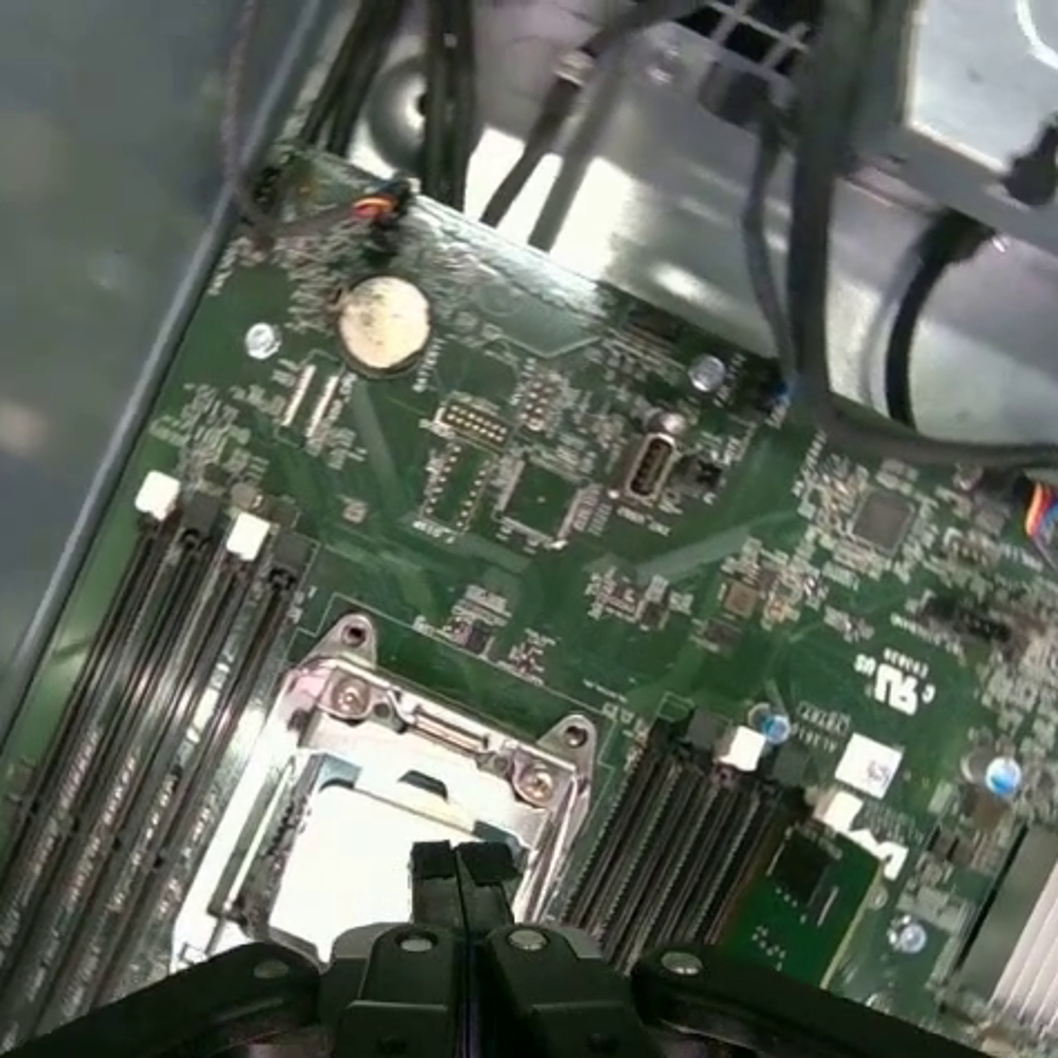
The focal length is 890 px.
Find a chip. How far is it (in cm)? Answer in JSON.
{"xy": [880, 524], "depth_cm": 20.3}
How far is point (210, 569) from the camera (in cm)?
19.7
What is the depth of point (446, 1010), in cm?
9.4
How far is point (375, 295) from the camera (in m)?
0.193
